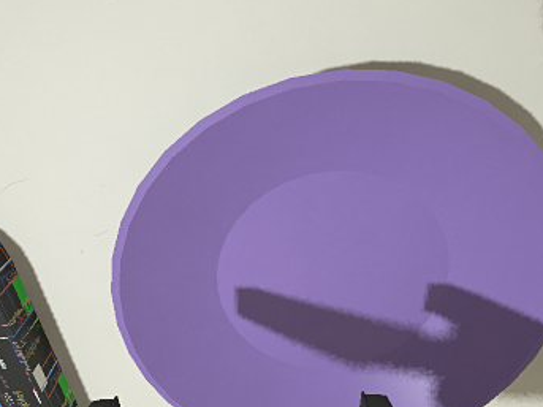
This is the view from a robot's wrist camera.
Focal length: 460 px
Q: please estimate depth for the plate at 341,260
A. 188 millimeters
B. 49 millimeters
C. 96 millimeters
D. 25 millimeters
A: A.
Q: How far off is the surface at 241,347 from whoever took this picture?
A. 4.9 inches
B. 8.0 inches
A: B.
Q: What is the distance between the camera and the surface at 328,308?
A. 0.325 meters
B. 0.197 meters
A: B.
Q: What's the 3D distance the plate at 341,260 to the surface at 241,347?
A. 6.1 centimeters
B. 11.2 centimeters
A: A.
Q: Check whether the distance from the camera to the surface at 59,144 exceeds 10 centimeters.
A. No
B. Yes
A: B.
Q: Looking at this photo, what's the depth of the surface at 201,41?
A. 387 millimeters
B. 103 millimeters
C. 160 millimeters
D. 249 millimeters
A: C.
